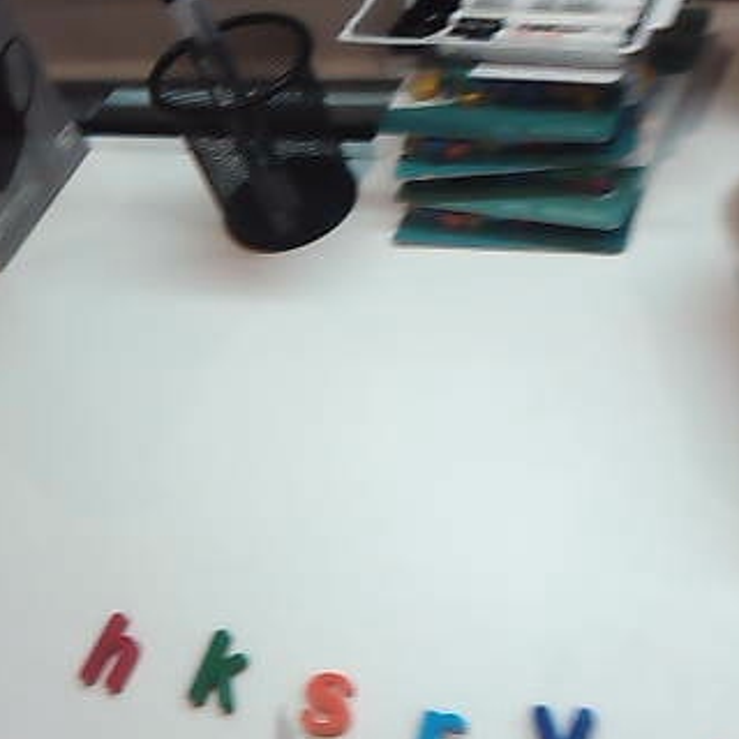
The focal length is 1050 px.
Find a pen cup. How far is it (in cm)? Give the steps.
Pixel: (245, 98)
Edges: (218, 39), (309, 241)
Size in the image = √((309 - 218)² + (241 - 39)²) = 222 px
Actual size ≈ 11.9 cm
Depth = focal length · actual size / size in the image = 1050 · 11.9 / 222 = 56.3 cm
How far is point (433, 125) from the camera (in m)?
0.570
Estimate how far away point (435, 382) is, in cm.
50.3
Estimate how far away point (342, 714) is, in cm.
40.1
